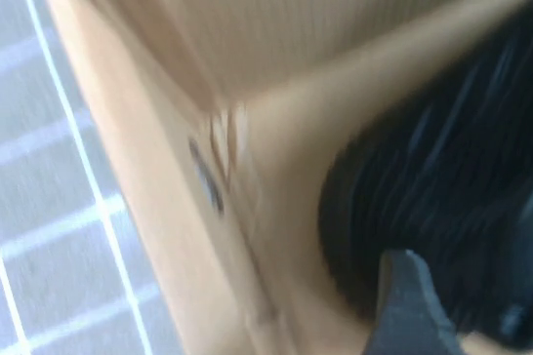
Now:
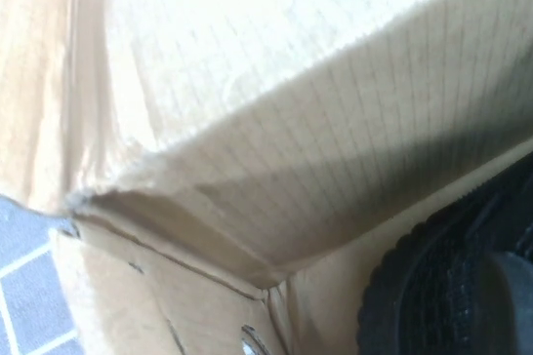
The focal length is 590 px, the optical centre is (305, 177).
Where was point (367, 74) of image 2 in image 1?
out of view
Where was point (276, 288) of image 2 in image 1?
[218, 117]
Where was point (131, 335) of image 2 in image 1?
[117, 79]
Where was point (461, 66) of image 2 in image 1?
out of view
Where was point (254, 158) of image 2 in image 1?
out of view
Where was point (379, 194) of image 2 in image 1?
[320, 35]
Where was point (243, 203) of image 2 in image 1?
[206, 8]
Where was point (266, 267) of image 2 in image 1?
[213, 93]
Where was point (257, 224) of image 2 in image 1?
[213, 38]
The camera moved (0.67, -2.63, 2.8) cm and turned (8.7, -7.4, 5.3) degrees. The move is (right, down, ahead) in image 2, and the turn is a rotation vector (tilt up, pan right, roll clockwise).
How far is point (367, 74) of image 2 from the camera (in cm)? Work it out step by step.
In image 1: out of view, so can't triangulate
Estimated depth ≈ 12.3 cm
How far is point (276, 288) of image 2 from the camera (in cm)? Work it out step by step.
In image 1: (218, 117)
Lens distortion: small
With the camera's turn undone = (218, 117) rotated by (-8.7, 7.4, -5.3) degrees = (294, 212)
Parallax in y = 212 - 288 = -76 px
Pixels from centre = 212 - 177 = 35 px
Depth = (focal length * move down - pixels from centre * move ahead) / parallax = (590 * (-2.63) - 35 * 2.8) / (-76) = (-1551.7 - 98) / (-76) = -1649.7 / (-76) = 21.7 cm
